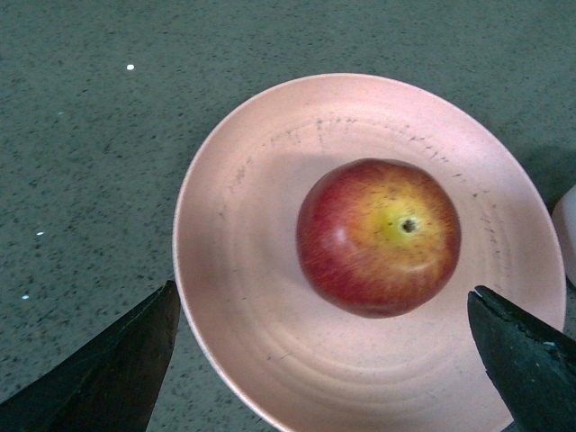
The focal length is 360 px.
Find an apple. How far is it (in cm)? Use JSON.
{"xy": [379, 234], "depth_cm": 15.0}
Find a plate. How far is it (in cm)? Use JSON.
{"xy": [319, 368], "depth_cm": 18.8}
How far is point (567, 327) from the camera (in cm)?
22.4
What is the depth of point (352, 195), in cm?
15.6
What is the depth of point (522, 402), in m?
0.08
